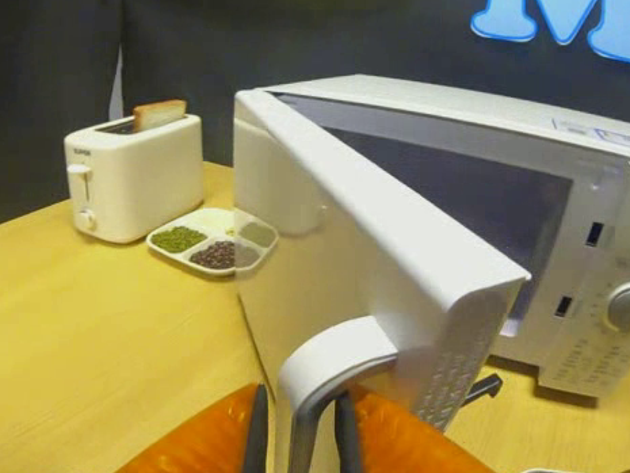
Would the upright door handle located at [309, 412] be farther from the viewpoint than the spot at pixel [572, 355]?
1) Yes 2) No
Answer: 2
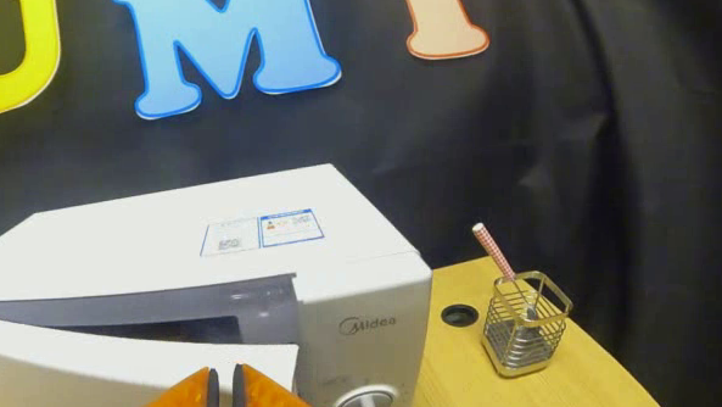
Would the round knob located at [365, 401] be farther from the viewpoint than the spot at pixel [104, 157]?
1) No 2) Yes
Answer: 1
